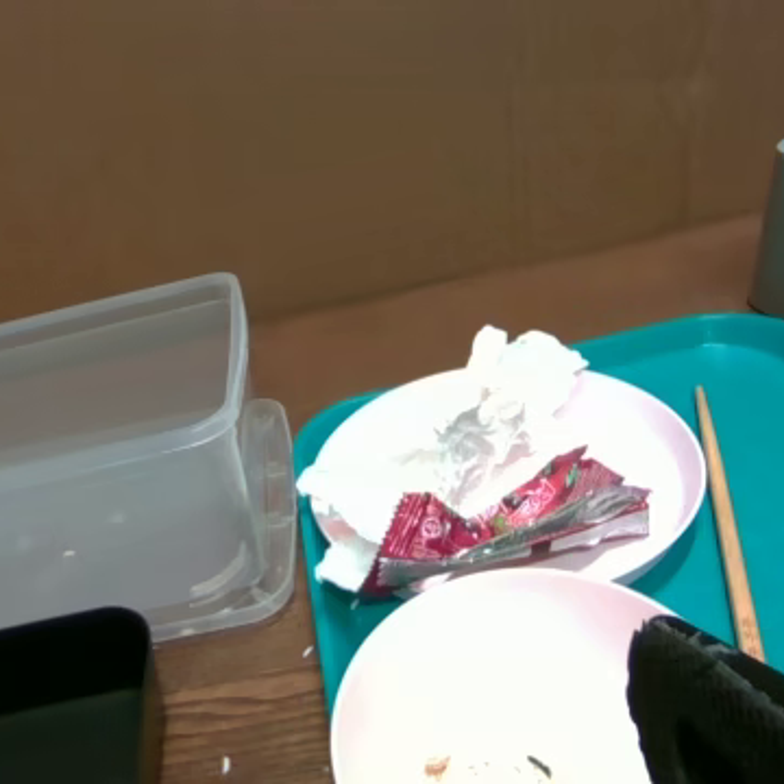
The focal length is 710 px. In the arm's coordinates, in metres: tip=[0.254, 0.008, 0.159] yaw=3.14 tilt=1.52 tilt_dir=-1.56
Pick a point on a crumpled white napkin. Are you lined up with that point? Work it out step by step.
Crumpled white napkin: at (501, 403)
Going straight down, the gripper lands: below the picture
Gap right in the picture ≈ 0.081 m
Gap up in the picture ≈ 0.239 m
Picture right, in the arm's axes = (cos(yaw), sin(yaw)) = (cos(3.14), sin(3.14)) = (-1.000, 0.002)
Picture up, in the arm's axes = (-sin(yaw), cos(yaw)) = (-0.002, -1.000)
Move = gap right × picture right + gap up × picture up = 0.081 × (-1.000, 0.002) + 0.239 × (-0.002, -1.000) = (-0.081, -0.239) m
Goal = tip + move = (0.254, 0.008) + (-0.081, -0.239) = (0.173, -0.231) m
Distance to move = √((-0.081)² + (-0.239)²) = 0.252 m
Lined up (within 0.02 m)? 0.252 ≥ 0.02, so no
